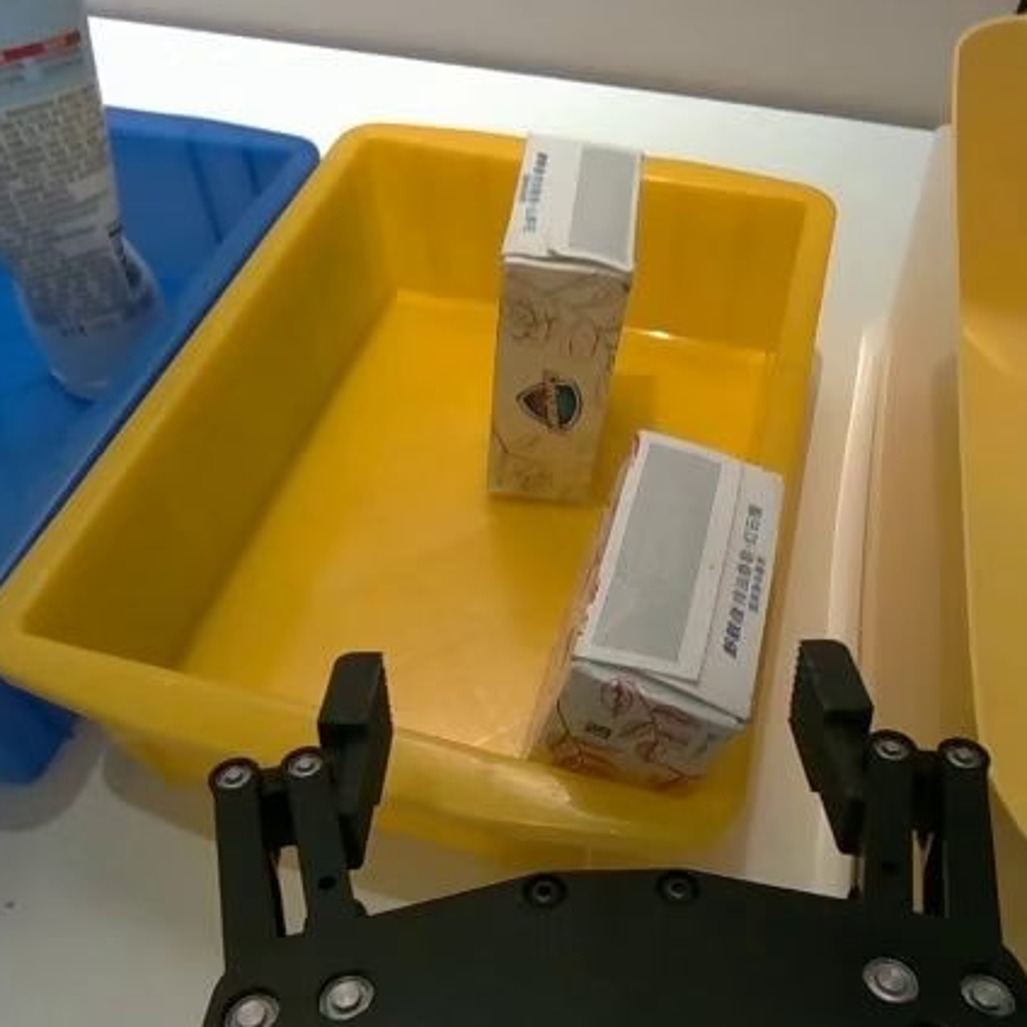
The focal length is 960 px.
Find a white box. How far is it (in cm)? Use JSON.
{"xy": [577, 199], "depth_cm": 25.2}
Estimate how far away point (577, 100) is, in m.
0.474
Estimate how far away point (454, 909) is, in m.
0.121
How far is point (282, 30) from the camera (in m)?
0.522
